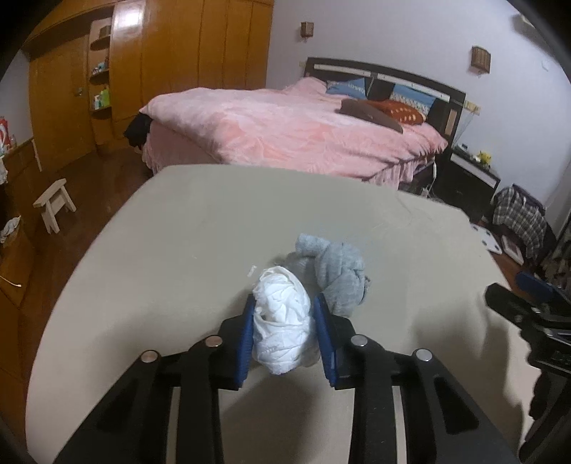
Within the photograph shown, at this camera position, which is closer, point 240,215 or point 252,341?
point 252,341

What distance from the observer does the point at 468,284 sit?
7.60 inches

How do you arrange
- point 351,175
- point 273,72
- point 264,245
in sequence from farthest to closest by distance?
point 273,72, point 351,175, point 264,245

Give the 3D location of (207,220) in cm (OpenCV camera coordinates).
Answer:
(-8.7, -2.5, 23.2)

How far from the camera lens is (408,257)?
217 millimetres

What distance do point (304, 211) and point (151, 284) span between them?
7.29 inches

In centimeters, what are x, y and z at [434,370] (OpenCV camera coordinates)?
(5.1, 4.3, 5.2)

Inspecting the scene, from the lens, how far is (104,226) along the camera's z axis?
3.122 feet

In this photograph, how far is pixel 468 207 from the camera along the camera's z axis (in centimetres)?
132.6

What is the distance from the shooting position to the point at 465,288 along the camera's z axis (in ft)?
0.613

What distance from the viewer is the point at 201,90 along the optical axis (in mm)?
1261

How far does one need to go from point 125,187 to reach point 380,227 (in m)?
1.704

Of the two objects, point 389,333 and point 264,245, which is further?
point 264,245

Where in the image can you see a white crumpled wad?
(281, 321)

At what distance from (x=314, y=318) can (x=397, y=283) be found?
12.5cm

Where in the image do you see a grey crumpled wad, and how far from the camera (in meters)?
(337, 275), 0.142 meters

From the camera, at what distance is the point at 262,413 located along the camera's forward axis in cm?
10.3

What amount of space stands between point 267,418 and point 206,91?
1.781 metres

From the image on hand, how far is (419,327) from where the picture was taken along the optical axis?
15.3 centimetres
